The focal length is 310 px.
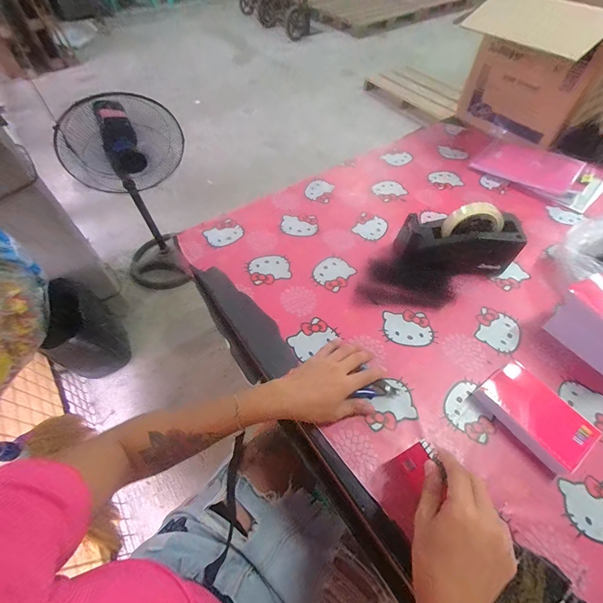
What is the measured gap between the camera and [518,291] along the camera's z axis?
1.942 ft

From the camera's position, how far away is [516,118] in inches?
35.03

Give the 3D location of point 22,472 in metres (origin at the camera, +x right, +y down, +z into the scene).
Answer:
(-0.228, 0.140, 0.254)

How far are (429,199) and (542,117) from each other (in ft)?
1.357

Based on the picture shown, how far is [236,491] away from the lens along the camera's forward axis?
52.2 centimetres

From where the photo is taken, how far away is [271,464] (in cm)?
57.6

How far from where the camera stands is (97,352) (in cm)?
130.2

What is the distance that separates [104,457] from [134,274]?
167.9 cm

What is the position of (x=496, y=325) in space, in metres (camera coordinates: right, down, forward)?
(0.343, 0.042, 0.548)

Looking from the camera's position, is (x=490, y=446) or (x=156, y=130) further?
(x=156, y=130)

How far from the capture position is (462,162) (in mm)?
845

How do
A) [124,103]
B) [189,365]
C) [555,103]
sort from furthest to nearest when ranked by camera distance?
[189,365] > [124,103] > [555,103]

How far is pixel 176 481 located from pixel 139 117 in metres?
1.413

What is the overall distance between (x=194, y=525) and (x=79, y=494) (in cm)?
28.2

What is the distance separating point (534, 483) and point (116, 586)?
0.481 m

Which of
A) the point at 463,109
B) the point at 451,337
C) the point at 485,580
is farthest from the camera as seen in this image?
the point at 463,109

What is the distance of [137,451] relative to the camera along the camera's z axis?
380 mm

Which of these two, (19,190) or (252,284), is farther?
(19,190)

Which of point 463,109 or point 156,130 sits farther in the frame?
point 156,130

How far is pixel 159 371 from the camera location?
4.942 ft

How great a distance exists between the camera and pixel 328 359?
460 mm

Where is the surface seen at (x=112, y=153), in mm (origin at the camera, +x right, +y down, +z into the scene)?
(-750, -586, 1237)

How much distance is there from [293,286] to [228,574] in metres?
0.438
